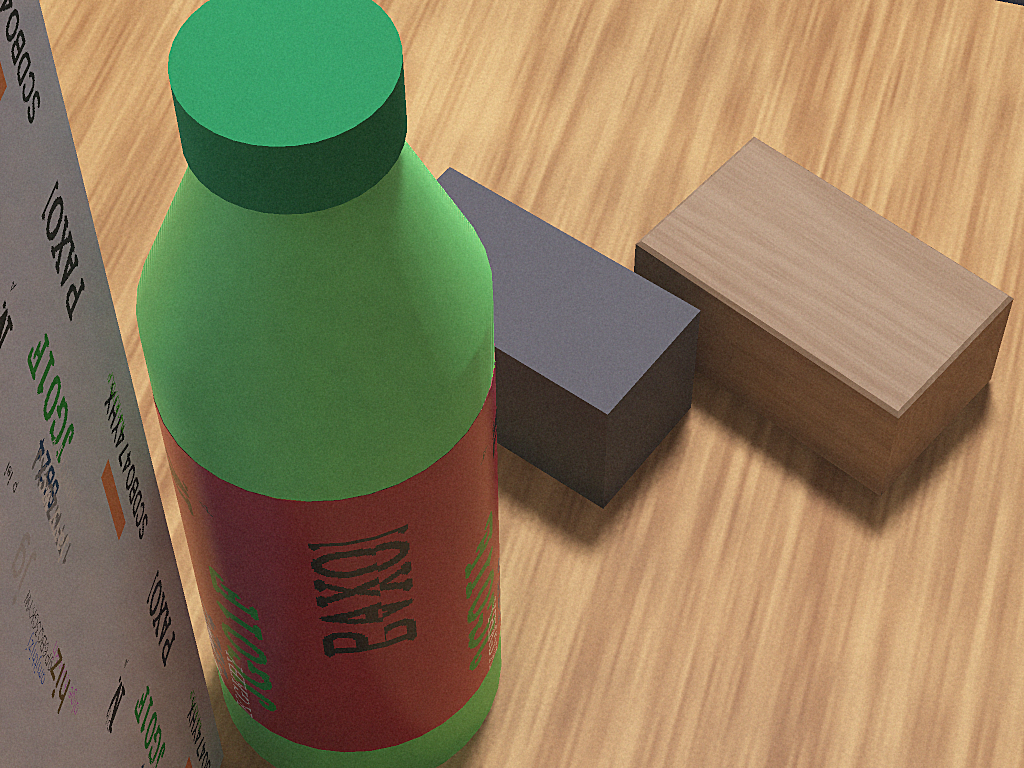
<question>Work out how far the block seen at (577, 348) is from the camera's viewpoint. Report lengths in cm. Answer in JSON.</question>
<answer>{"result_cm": 41.9}</answer>
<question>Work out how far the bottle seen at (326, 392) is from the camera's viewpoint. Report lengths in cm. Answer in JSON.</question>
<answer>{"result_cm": 30.8}</answer>
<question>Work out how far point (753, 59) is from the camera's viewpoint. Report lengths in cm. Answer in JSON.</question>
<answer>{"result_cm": 50.5}</answer>
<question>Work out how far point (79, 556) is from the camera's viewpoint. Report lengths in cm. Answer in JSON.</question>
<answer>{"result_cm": 30.2}</answer>
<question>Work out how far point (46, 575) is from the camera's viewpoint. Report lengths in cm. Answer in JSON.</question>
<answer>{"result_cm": 28.9}</answer>
